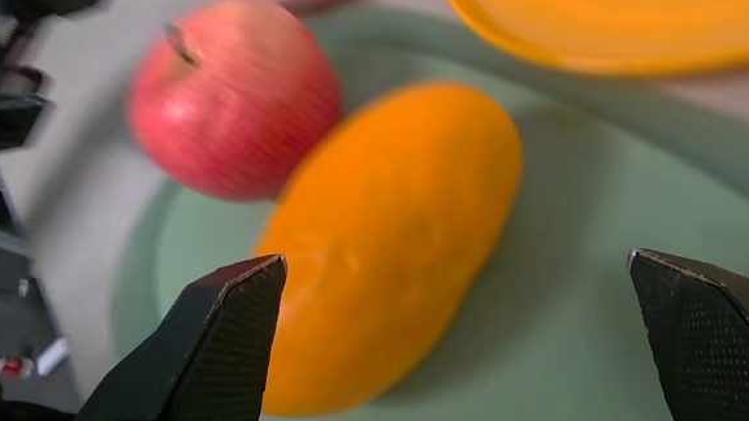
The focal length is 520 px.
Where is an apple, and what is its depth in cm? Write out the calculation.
Position in the image: (236, 95)
Edge pixels: (170, 176), (297, 19)
Span in the image = √((297 − 170)² + (176 − 19)²) = 202 px
Actual span ≈ 7.4 cm
Depth = focal length × actual span ÷ span in the image = 520 × 7.4 ÷ 202 = 19.0 cm
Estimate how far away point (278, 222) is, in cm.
14.5
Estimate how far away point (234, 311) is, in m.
0.07
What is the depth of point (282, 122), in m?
0.18
